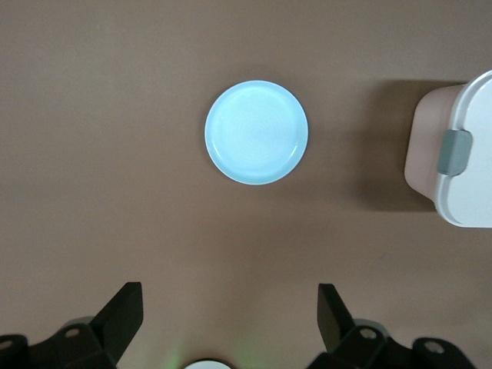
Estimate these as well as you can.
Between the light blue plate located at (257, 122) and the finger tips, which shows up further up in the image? the light blue plate located at (257, 122)
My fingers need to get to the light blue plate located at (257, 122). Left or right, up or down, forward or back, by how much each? right 1.0 inches, then up 5.8 inches, then forward 15.6 inches
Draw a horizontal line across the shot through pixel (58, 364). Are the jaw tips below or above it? above
